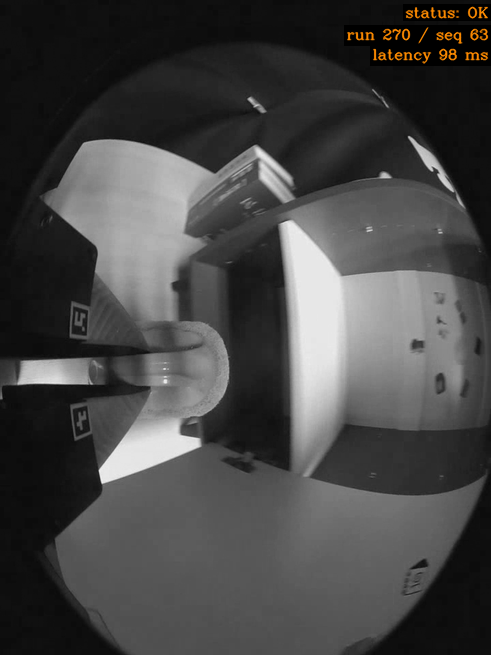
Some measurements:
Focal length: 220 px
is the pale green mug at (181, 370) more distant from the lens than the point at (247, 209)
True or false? false
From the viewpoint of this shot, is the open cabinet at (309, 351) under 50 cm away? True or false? true
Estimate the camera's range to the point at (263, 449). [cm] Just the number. 35.2
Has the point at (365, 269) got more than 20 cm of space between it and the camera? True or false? true
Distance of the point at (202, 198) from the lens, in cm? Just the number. 46.0
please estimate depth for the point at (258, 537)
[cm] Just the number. 15.0
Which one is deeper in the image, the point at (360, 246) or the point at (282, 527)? point at (360, 246)
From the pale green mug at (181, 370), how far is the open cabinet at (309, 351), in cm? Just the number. 21.4
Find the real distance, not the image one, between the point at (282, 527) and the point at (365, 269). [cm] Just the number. 49.1
